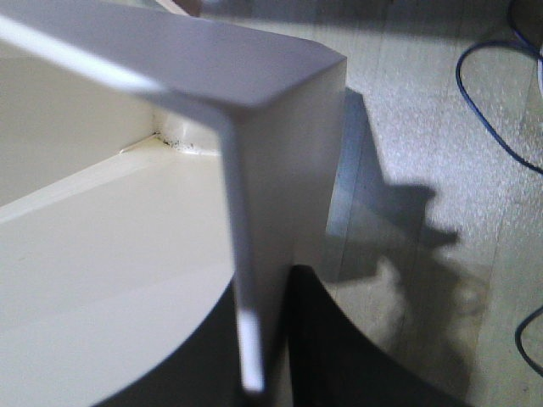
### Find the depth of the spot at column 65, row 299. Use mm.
276mm

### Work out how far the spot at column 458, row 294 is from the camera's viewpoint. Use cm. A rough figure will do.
69cm

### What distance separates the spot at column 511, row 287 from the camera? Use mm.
667mm

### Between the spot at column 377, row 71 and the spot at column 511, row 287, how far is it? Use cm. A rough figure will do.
40cm

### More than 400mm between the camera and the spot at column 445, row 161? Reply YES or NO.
YES

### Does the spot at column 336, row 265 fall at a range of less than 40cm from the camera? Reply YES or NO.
NO

